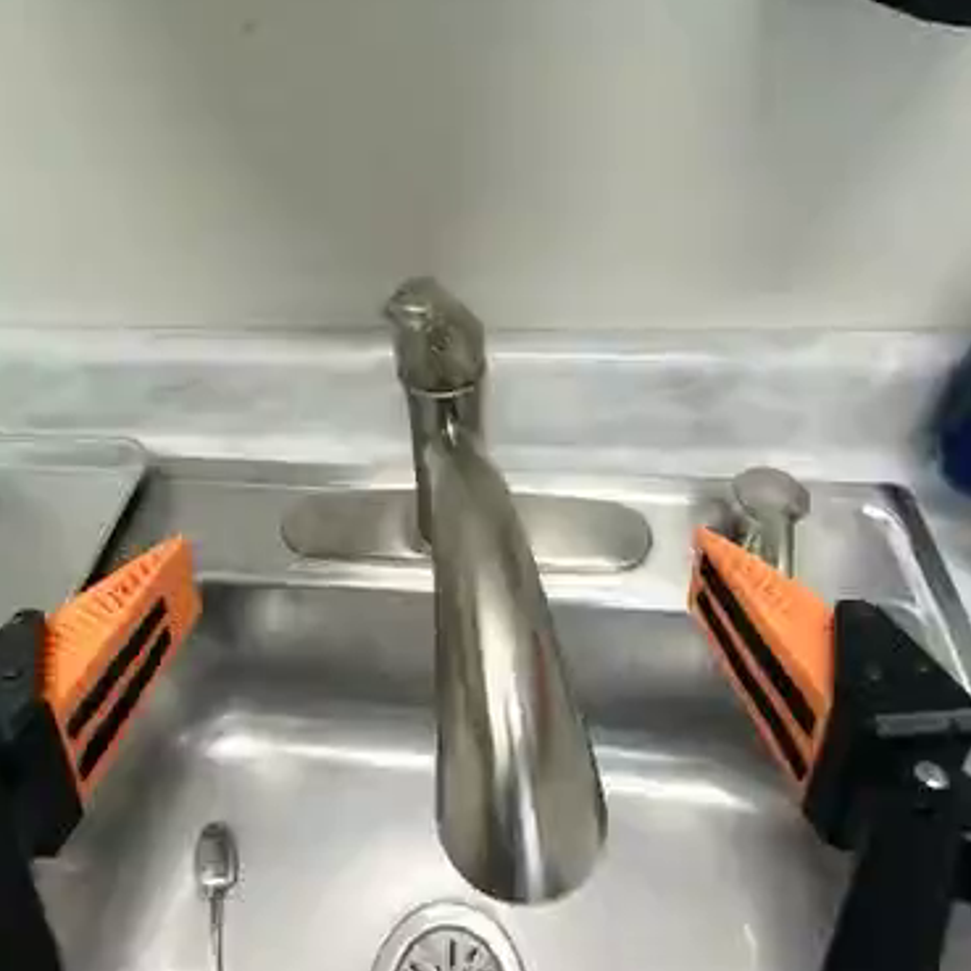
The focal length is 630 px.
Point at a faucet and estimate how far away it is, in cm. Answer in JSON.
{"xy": [511, 751], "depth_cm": 17.8}
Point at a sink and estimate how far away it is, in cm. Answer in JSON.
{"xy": [311, 738], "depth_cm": 54.1}
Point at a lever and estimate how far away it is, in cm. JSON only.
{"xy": [438, 343], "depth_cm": 31.0}
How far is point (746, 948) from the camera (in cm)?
43.0
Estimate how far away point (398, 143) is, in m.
0.36
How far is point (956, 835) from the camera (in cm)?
9.4
